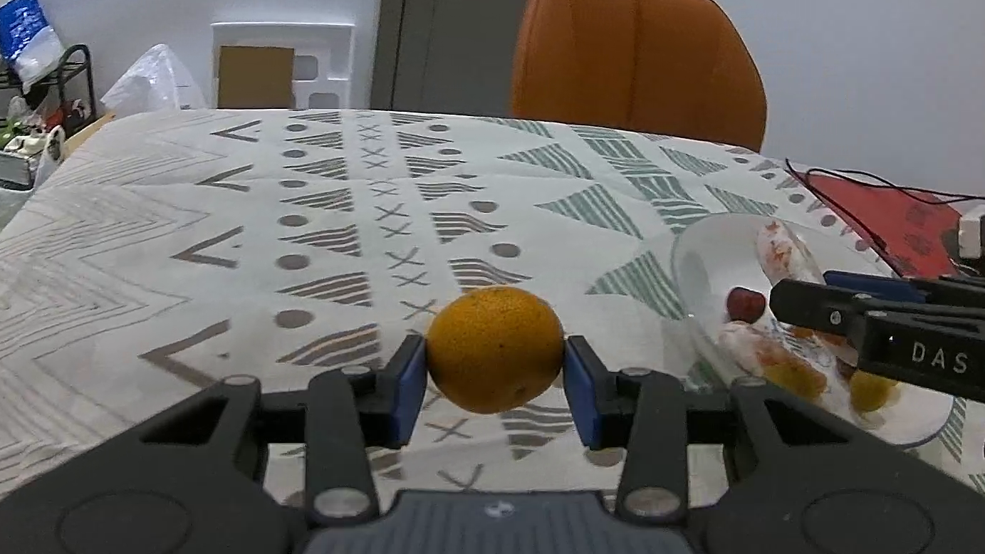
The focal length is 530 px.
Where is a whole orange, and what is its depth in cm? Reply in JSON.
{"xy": [497, 339], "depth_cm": 13.8}
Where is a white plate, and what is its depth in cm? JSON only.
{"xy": [715, 252], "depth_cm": 31.7}
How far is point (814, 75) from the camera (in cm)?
101.9
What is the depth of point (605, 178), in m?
0.428
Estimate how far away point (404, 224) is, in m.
0.321
